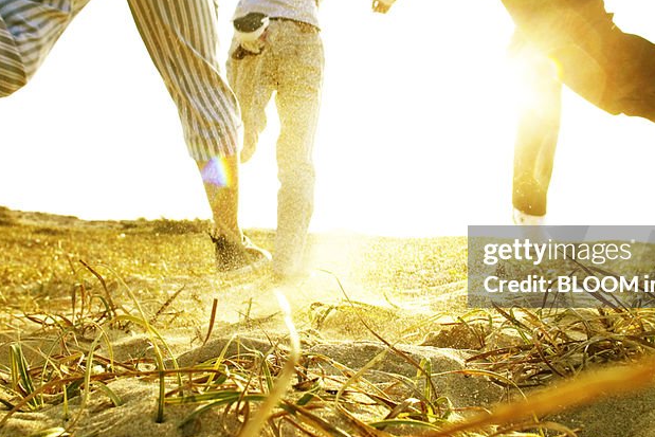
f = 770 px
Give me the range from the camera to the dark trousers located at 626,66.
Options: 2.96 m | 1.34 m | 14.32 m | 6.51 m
1.34 m
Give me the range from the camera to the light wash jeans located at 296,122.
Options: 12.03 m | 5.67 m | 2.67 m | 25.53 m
2.67 m
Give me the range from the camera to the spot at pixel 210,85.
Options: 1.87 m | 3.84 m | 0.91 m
1.87 m
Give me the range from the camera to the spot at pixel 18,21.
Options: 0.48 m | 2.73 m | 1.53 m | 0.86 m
1.53 m
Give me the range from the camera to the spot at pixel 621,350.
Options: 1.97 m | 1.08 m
1.08 m
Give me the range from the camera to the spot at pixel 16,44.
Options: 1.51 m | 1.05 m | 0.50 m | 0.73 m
1.51 m
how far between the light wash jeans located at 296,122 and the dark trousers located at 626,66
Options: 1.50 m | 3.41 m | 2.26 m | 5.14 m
1.50 m
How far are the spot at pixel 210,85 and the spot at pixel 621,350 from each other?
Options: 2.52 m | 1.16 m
1.16 m
